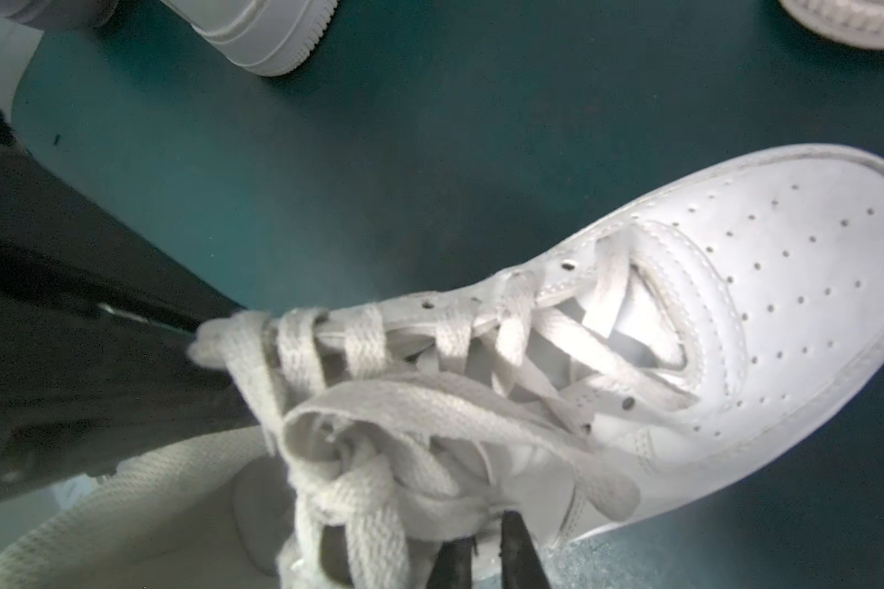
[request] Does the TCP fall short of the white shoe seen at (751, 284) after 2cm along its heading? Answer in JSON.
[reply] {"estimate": true}
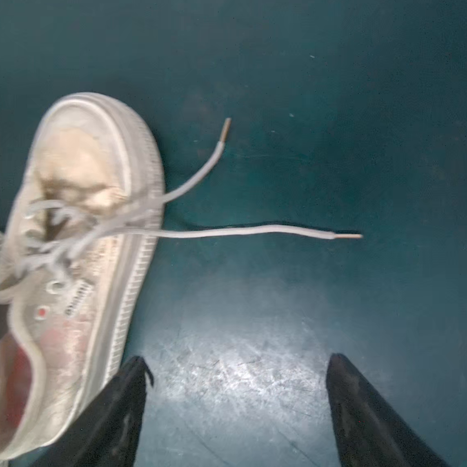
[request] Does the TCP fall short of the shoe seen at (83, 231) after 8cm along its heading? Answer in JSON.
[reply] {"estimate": true}
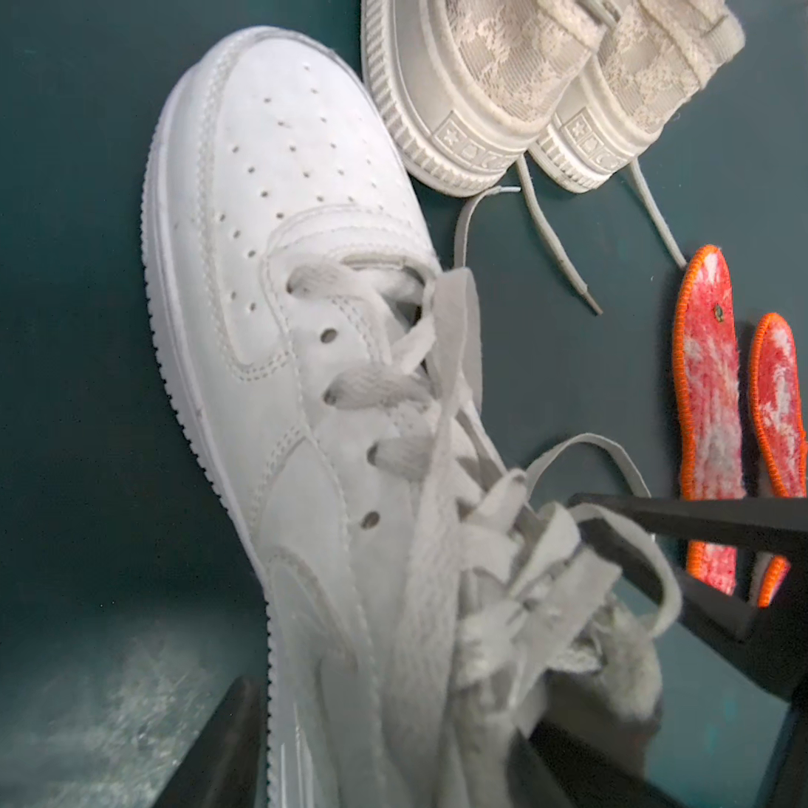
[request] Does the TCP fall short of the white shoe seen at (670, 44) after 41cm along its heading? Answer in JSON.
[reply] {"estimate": false}
